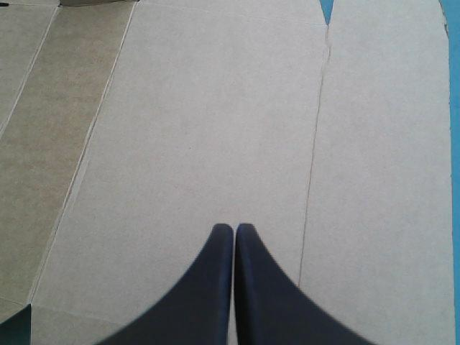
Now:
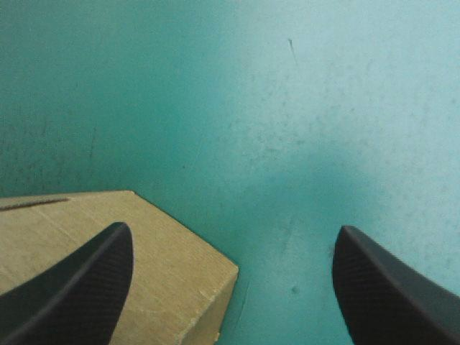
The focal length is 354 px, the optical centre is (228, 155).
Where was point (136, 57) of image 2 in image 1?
out of view
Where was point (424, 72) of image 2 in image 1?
out of view
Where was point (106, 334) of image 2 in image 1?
on the gripper
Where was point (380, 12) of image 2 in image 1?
out of view
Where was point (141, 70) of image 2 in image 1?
out of view
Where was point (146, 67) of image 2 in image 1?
out of view
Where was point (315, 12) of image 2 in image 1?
out of view
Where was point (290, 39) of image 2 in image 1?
out of view
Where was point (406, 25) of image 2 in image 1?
out of view
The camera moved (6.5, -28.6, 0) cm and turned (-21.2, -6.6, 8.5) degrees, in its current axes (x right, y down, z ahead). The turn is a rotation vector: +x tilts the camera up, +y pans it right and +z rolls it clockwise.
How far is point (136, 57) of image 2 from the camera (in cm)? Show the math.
Same point in image 1: out of view, so can't triangulate
Depth ≈ 27.2 cm
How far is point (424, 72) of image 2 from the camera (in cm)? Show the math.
Same point in image 1: out of view, so can't triangulate
Depth ≈ 22.1 cm
